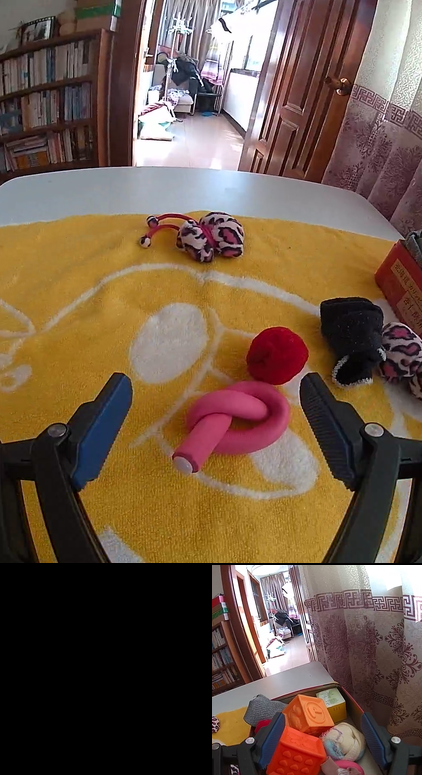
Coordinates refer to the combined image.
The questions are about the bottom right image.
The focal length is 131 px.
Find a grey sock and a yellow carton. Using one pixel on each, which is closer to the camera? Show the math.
Grey sock: at (261, 712), depth: about 18.6 cm
Yellow carton: at (333, 702), depth: about 22.6 cm
Comparison: 18.6 < 22.6
Closer: grey sock
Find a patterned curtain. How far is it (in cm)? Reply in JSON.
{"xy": [421, 661], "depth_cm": 21.5}
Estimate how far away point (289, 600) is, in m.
3.634
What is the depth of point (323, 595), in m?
0.281
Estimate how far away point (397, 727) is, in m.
0.339
